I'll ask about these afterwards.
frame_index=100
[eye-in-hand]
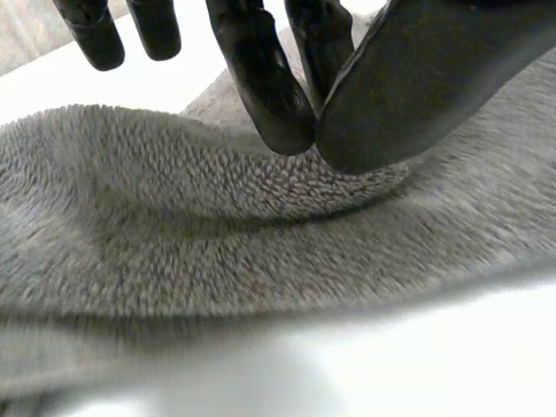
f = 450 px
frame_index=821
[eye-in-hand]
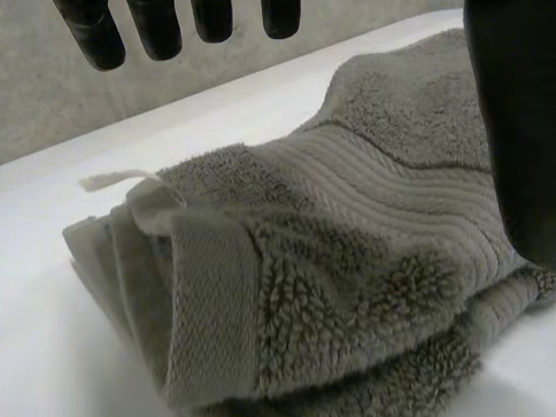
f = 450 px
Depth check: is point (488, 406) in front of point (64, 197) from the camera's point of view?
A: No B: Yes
B
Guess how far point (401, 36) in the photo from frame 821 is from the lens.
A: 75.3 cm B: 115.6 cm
A
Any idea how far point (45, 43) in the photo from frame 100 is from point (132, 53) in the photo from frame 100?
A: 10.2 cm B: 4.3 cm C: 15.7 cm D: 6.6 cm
C
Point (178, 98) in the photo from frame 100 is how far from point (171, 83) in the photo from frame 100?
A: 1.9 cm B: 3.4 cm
B
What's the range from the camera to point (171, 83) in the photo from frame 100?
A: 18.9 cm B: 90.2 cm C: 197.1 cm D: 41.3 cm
D
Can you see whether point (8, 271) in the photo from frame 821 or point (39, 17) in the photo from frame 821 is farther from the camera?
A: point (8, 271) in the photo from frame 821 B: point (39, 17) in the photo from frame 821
B
